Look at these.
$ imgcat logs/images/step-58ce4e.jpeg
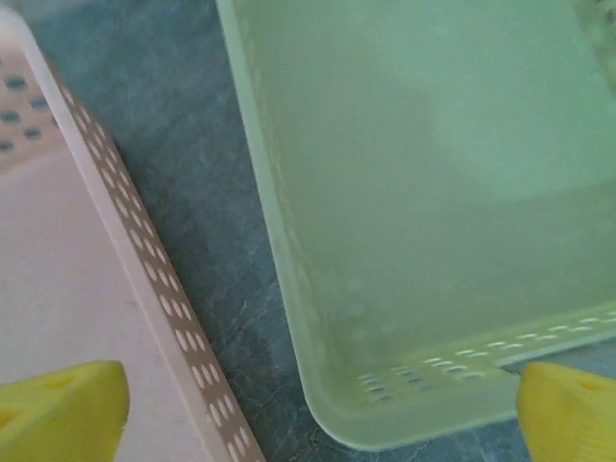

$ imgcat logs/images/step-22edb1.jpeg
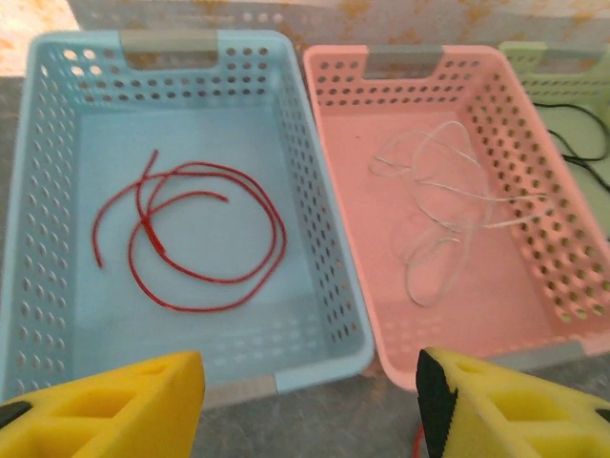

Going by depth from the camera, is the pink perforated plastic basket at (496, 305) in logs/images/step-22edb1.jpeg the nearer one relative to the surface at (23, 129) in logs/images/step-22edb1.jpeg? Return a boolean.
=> False
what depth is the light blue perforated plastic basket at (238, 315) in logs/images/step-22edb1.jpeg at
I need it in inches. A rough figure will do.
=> 12
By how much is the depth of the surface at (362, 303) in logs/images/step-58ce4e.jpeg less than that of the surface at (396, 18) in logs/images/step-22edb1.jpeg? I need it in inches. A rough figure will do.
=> 7
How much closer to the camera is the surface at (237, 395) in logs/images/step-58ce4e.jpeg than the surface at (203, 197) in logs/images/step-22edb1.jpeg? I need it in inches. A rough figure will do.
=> 5
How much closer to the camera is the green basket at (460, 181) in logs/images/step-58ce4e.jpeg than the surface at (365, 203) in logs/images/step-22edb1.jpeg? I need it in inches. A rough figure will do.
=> 6
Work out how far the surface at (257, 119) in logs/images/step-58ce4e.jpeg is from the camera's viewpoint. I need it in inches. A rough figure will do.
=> 6
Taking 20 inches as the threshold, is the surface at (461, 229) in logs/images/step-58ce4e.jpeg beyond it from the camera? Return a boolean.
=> False
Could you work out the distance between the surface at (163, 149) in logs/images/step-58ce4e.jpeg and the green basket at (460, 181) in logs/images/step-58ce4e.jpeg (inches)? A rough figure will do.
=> 6
